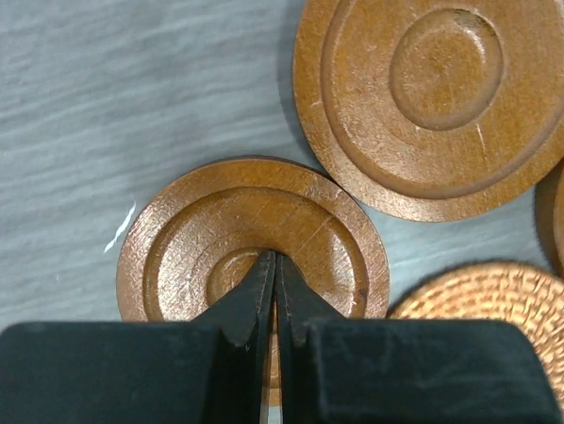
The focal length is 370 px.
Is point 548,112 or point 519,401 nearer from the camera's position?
point 519,401

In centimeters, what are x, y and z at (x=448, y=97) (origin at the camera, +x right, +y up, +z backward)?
(6.0, 4.1, -13.3)

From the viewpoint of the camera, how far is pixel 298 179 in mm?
136

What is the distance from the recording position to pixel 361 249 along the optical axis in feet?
0.47

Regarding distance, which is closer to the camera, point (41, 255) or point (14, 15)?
point (14, 15)

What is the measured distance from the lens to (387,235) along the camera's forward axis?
153 mm

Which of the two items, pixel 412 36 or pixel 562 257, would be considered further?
pixel 562 257

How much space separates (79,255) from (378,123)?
130mm

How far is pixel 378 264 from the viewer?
5.74 inches

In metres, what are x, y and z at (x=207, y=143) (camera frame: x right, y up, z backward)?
(-0.028, 0.026, -0.141)

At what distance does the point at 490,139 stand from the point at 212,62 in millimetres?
106

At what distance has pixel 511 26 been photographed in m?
0.12

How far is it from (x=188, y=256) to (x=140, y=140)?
4.8 centimetres

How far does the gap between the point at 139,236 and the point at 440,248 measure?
122 mm

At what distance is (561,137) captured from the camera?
0.13 m

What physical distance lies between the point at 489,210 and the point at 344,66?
78 millimetres

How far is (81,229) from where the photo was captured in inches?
5.85

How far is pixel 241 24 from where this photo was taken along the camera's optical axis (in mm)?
131

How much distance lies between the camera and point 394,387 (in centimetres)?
3.1

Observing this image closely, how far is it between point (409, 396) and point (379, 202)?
11.6 centimetres

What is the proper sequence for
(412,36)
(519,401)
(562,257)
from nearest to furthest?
(519,401), (412,36), (562,257)

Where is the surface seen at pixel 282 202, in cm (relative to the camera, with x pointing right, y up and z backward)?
(0.0, 0.4, -14.1)

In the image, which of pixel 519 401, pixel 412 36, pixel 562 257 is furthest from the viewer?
pixel 562 257
